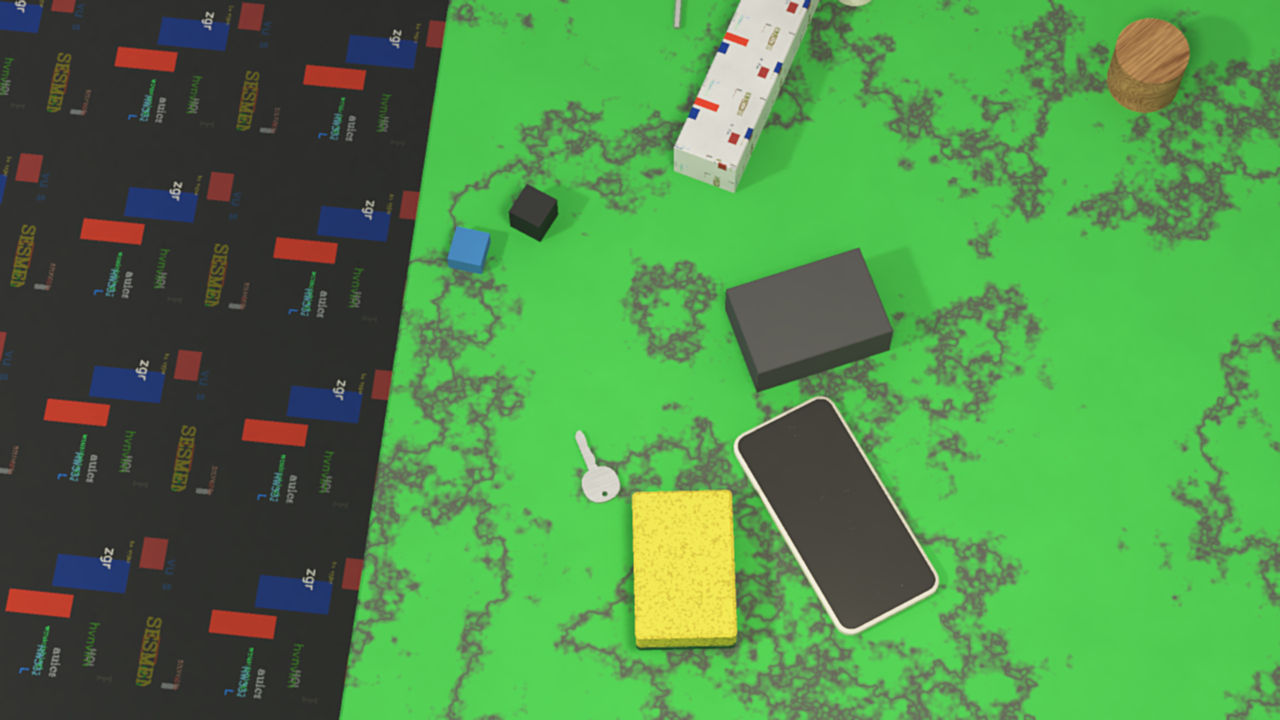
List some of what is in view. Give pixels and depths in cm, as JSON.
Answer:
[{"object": "key", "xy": [597, 476], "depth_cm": 192.6}, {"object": "block", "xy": [469, 250], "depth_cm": 197.6}]

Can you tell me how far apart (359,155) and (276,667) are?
509 mm

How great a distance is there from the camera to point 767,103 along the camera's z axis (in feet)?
6.572

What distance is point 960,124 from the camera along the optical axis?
202.7 centimetres

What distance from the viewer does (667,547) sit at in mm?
1881

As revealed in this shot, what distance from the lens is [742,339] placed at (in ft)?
6.366

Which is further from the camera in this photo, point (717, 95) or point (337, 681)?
point (337, 681)

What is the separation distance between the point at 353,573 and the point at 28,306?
16.10 inches

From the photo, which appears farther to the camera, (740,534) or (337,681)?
(337,681)

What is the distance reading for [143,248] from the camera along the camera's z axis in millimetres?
2766

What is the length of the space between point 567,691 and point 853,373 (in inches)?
11.37

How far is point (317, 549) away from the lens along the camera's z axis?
2.652m

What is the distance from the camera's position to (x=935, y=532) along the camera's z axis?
1914mm

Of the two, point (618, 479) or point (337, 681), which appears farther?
point (337, 681)

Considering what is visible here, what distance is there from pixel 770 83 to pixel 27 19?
111.1 centimetres

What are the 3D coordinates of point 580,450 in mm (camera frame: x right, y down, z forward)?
(-39, 60, 1935)

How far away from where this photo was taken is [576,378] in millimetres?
1956

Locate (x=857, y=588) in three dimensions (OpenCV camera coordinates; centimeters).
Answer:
(14.0, 14.7, 189.1)
